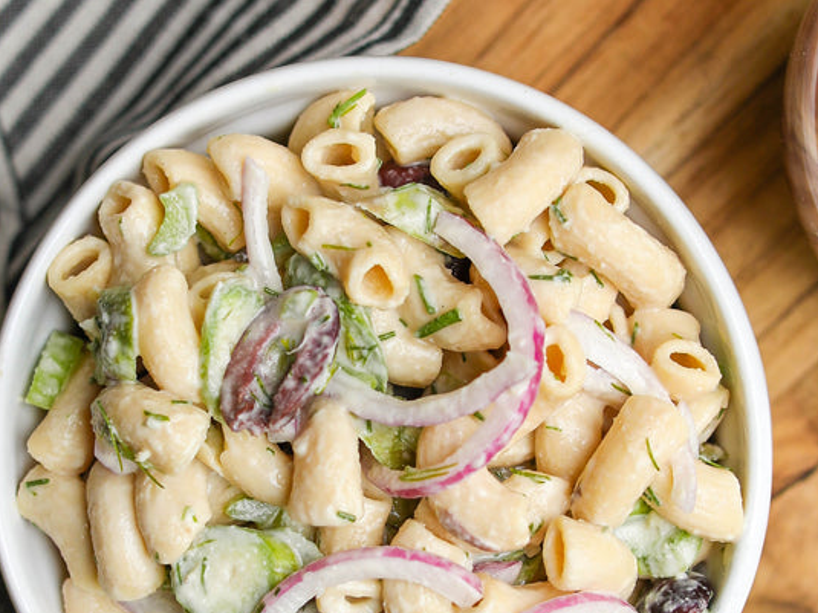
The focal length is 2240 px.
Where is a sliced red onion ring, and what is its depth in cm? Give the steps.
Location: (476, 393)
Edge pixels: (413, 494), (512, 259)
Span in pixels = sqrt((512 - 413)^2 + (494 - 259)^2) = 255 px
Actual span ≈ 4.1 cm
Depth = focal length * actual span / span in pixels = 2240 * 4.1 / 255 = 36.0 cm
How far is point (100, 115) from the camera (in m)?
0.441
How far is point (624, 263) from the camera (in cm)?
37.7
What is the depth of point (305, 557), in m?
0.372
